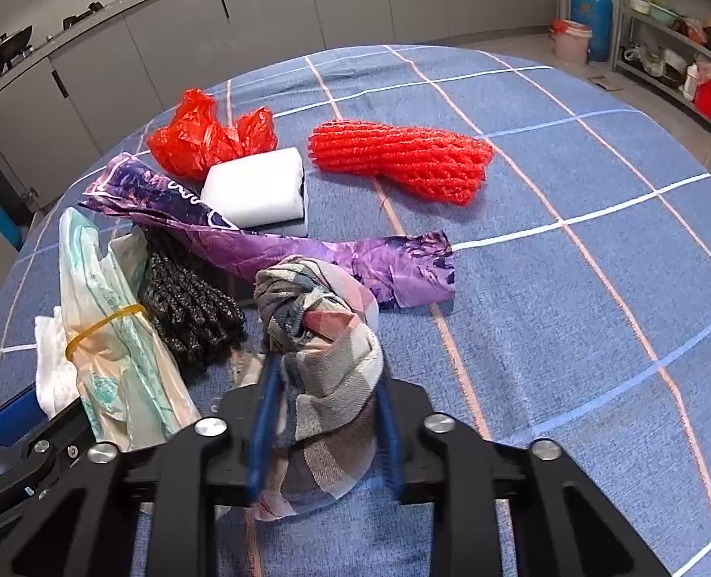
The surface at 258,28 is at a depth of 1304 millimetres.
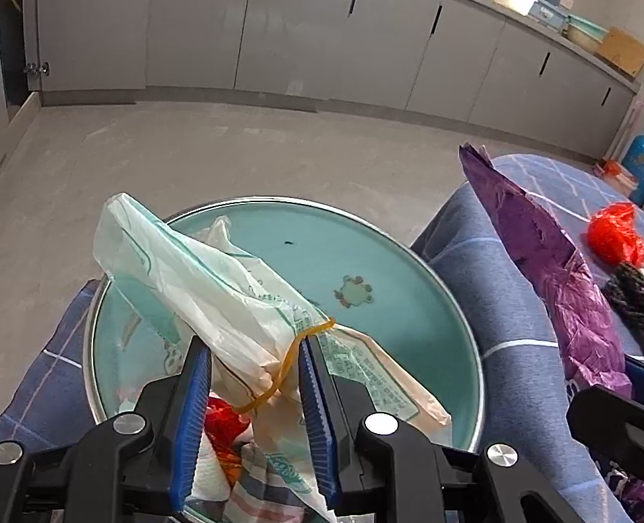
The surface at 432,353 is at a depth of 259 millimetres.
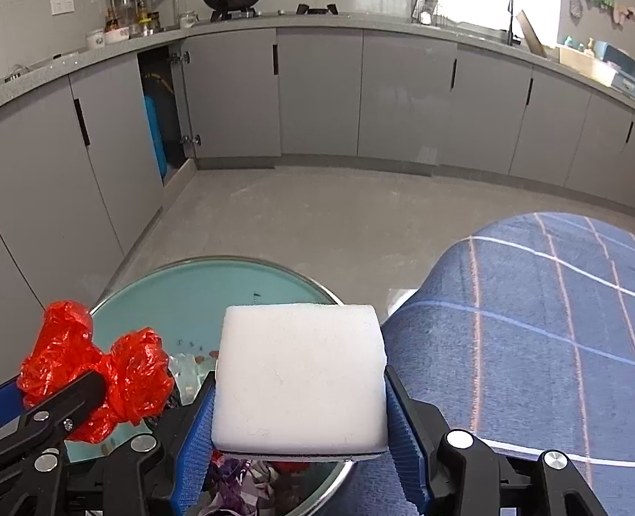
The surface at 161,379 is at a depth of 140 millimetres.
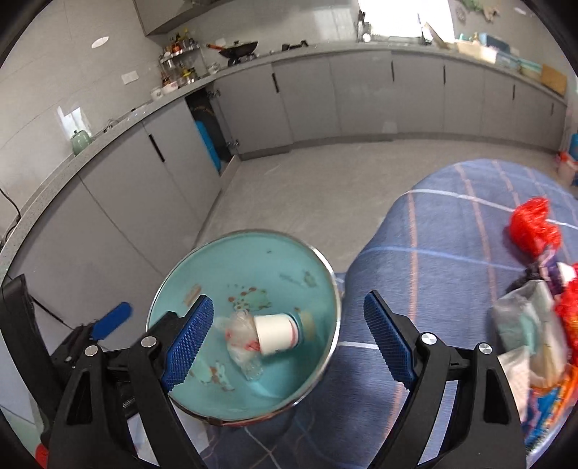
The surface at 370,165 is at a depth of 1342 millimetres.
